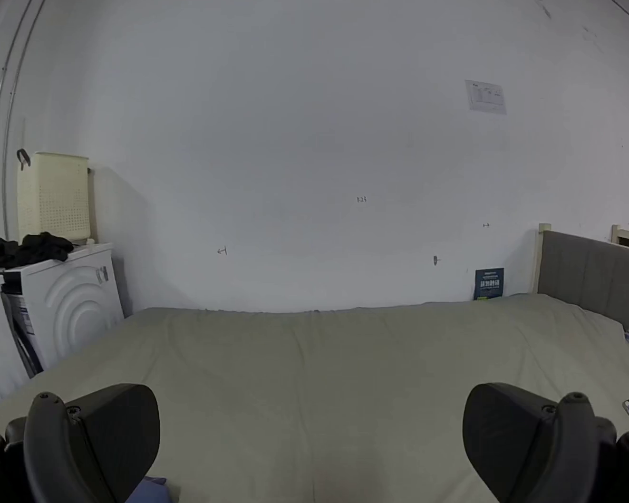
Q1. Camera distance of pixel <118, 285>?
A) 223.4 cm
B) 129.8 cm
A1. B

Q2. Tell me the distance between the camera and pixel <130, 246>.
A) 125.6 cm
B) 72.1 cm
C) 218.8 cm
D) 381.0 cm
A2. A

Q3. What's the camera's distance to pixel <314, 172>?
A) 53.0 cm
B) 246.6 cm
C) 114.3 cm
D) 532.0 cm
A3. C

Q4. Which is farther out, pixel <227, 303> or pixel <442, 326>?
A) pixel <442, 326>
B) pixel <227, 303>
A4. B

Q5. Check: pixel <228, 197> nearer than 70 cm to camera?
A) Yes
B) No
A5. B

Q6. Tell me the distance between pixel <228, 197> and pixel <130, 246>.
A) 22.2 cm
B) 65.0 cm
C) 38.0 cm
D) 13.0 cm
A6. B

Q7. Let me know the depth of pixel <214, 465>.
A) 37.4 cm
B) 65.1 cm
C) 21.5 cm
D) 12.4 cm
A7. A

